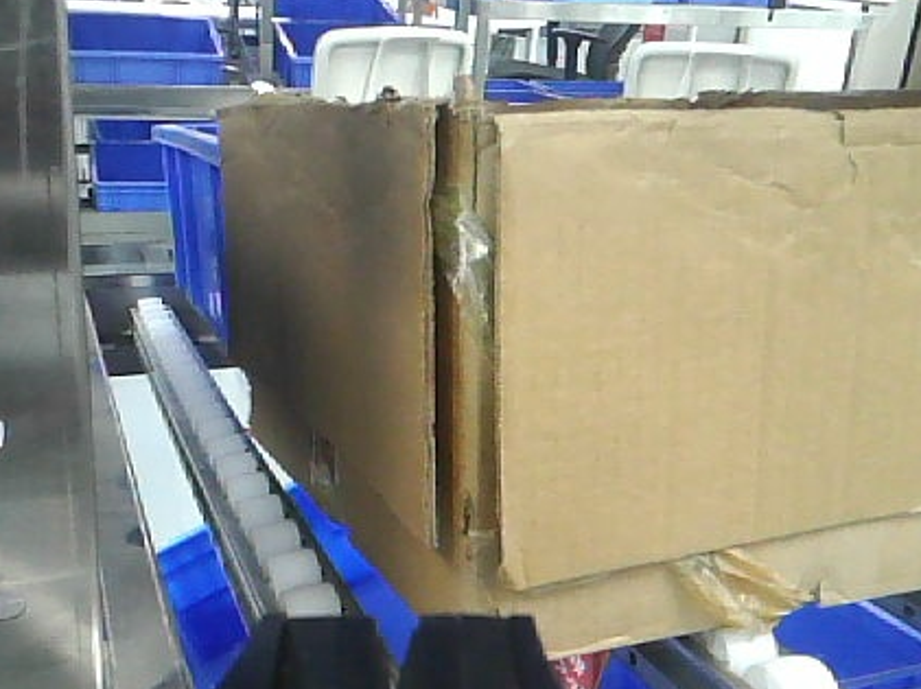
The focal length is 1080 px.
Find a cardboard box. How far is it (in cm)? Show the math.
Position in the image: (622, 370)
Edge pixels: (661, 104), (669, 633)
Size in pixels = sqrt((669 - 661)^2 + (633 - 104)^2) = 529 px
Physical size ≈ 18.4 cm
Depth = focal length * physical size / size in pixels = 1080 * 18.4 / 529 = 37.6 cm
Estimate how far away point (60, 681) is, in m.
0.301
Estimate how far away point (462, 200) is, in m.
0.331
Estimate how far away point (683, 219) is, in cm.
34.1
